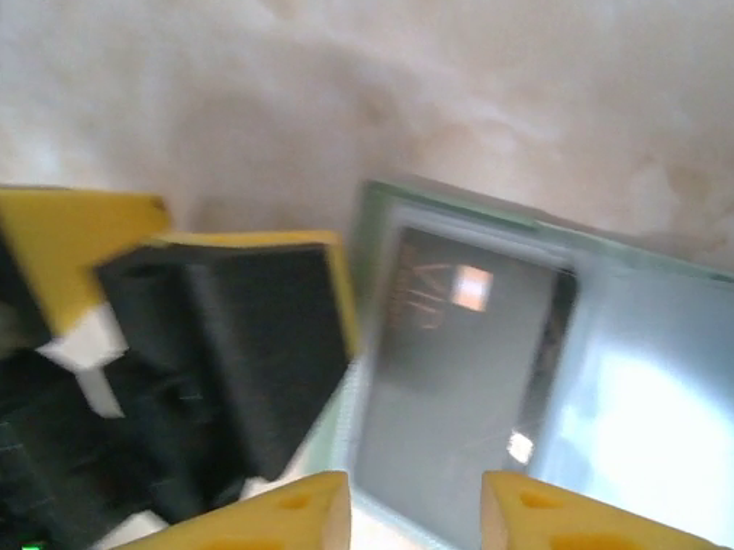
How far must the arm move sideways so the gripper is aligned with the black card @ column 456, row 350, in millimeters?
13 millimeters to the right
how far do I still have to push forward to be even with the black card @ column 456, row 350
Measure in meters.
0.075 meters
